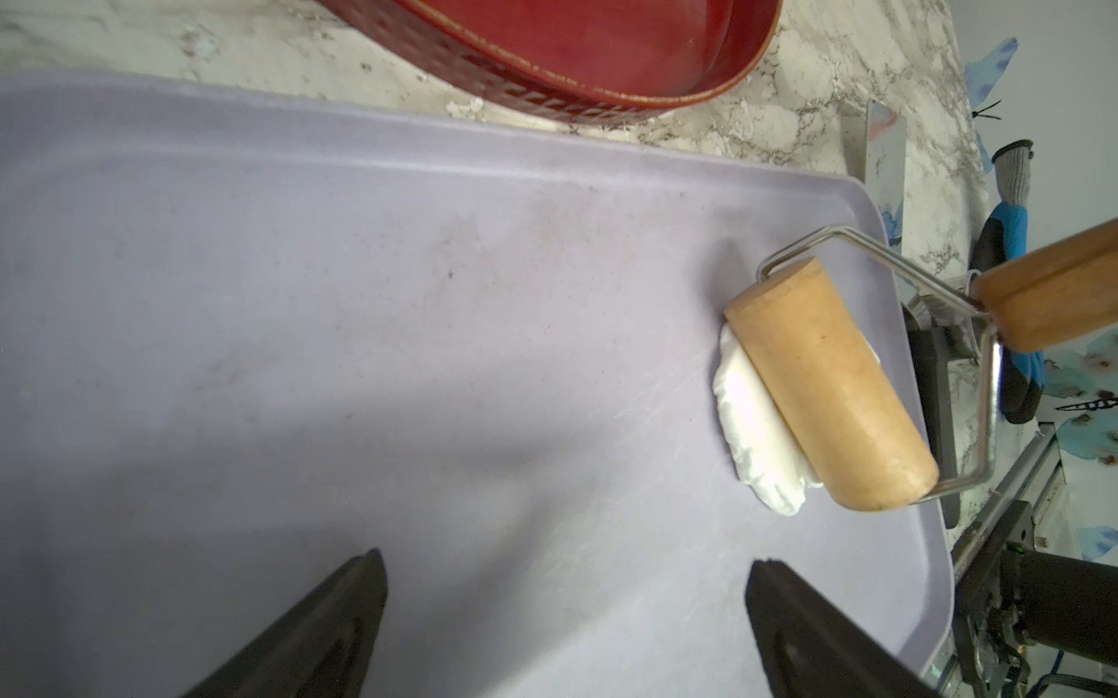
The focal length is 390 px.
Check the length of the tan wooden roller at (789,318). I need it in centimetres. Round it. Looks like 10 centimetres.
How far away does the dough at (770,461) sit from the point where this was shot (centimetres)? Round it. Approximately 17 centimetres.
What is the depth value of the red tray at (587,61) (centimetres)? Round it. It's 16 centimetres away.
